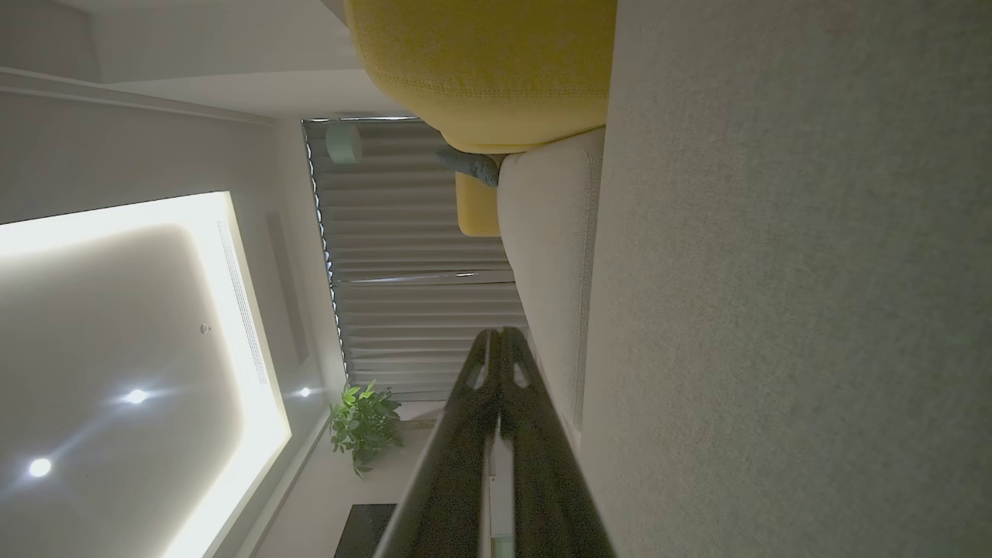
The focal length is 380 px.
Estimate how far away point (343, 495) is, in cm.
323.0
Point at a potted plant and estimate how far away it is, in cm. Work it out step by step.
Position in the image: (366, 419)
Endpoints: (334, 446), (393, 400)
Apparent size = sqrt((393 - 334)**2 + (446 - 400)**2) = 75 px
True size ~ 68.8 cm
Distance = focal length * true size / apparent size = 380 * 68.8 / 75 = 348.6 cm
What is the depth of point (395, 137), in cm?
350.3
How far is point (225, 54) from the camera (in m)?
1.602
